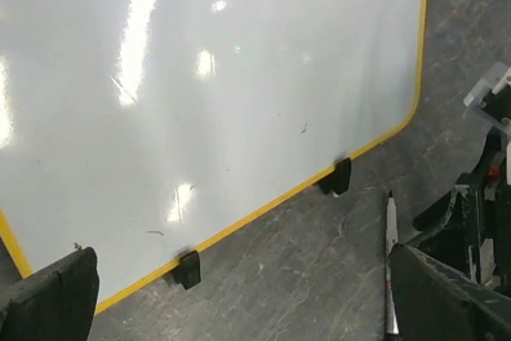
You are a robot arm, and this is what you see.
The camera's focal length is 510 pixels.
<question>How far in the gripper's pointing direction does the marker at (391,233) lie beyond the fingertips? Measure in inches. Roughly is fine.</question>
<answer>8 in</answer>
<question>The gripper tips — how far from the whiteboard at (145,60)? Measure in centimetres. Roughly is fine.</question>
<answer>16 cm</answer>
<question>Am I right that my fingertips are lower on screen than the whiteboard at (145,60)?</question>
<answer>yes</answer>
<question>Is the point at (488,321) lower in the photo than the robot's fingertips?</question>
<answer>yes</answer>
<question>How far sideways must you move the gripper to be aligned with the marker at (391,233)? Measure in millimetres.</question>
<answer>135 mm to the right</answer>
